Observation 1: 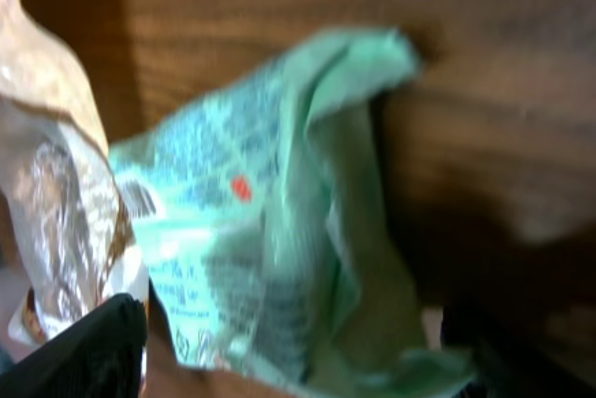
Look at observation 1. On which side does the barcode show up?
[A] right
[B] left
B
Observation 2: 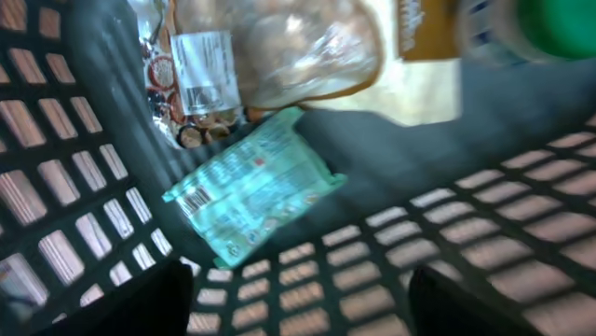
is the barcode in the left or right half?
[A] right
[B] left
B
